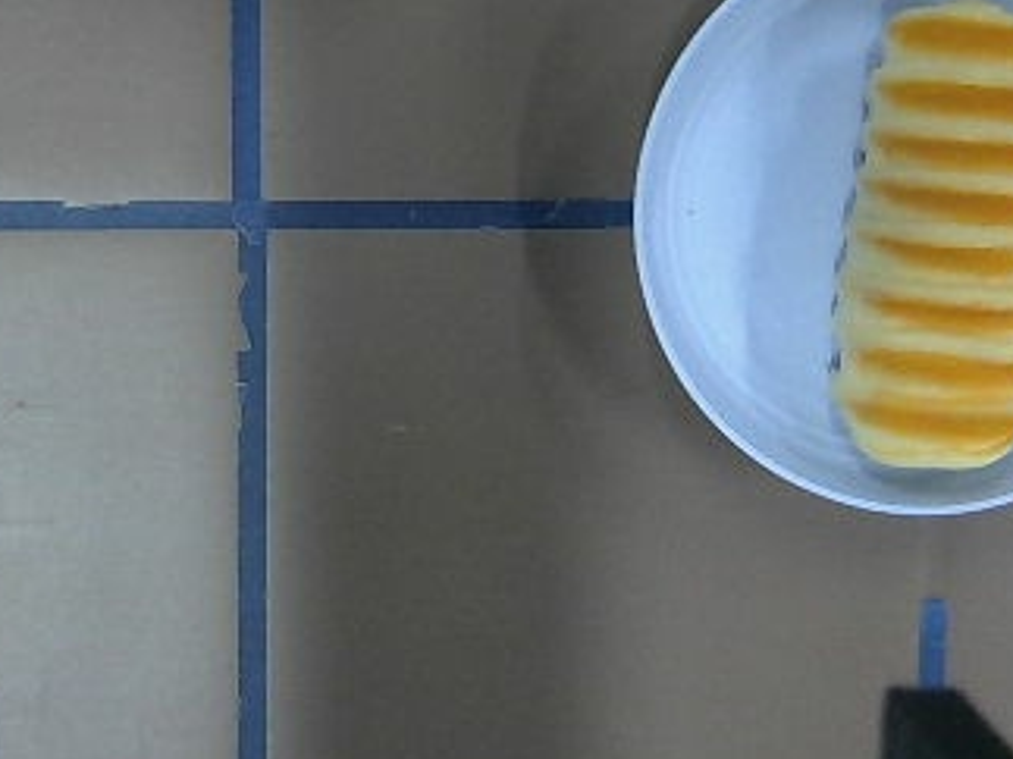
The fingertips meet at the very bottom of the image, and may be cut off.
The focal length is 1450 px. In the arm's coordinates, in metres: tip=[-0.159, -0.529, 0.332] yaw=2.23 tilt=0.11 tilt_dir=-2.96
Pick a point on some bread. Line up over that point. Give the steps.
Bread: pixel (942, 299)
Going straight down, the gripper lands at: (308, 355)
Error right in the image ~ 0.199 m
Error up in the image ~ 0.017 m
Image right, in the arm's axes = (cos(yaw), sin(yaw)) = (cos(2.23), sin(2.23)) = (-0.612, 0.790)
Image up, in the arm's axes = (-sin(yaw), cos(yaw)) = (-0.790, -0.612)
Move = error right * image right + error up * image up = 0.199 * (-0.612, 0.790) + 0.017 * (-0.790, -0.612) = (-0.135, 0.147) m
New position = tip + move = (-0.159, -0.529) + (-0.135, 0.147) = (-0.294, -0.382) m
Length of the move = sqrt((-0.135)**2 + 0.147**2) = 0.200 m
Lined up already (within 0.02 m)? 0.200 >= 0.02, so no
